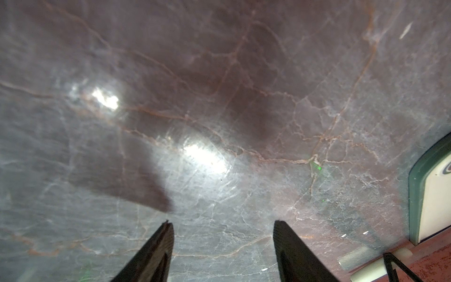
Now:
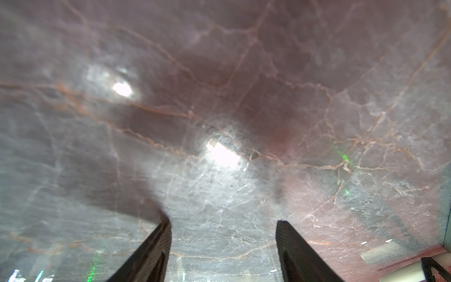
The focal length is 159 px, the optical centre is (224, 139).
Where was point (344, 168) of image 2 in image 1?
[315, 161]
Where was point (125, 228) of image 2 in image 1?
[125, 225]
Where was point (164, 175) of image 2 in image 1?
[163, 171]
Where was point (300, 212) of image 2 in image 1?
[282, 204]
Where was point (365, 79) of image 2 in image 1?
[319, 89]
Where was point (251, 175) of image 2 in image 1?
[238, 170]
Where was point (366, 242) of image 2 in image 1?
[345, 235]
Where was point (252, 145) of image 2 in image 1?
[237, 143]
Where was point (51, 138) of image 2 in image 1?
[69, 138]
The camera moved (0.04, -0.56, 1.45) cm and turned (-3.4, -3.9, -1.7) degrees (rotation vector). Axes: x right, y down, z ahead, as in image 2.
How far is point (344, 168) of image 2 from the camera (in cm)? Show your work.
Same point in image 1: (315, 161)
Lens distortion: small
Without the rotation = (315, 161) rotated by (3.4, 3.9, 1.7) degrees = (329, 155)
Shift in x = 329 − 344 = -15 px
Pixels from centre = 329 − 224 = 105 px
Depth = (focal length × move right − pixels from centre × move ahead) ÷ shift = (159 × 0.04 − 105 × 1.45) ÷ (-15) = (6.36 − 152.25) ÷ (-15) = -145.89 ÷ (-15) = 9.7 cm
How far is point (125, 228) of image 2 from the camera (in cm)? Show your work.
Same point in image 1: (125, 225)
Lens distortion: small, but non-square pixels can throw off triangulation
Depth by eye ≈ 9.2 cm
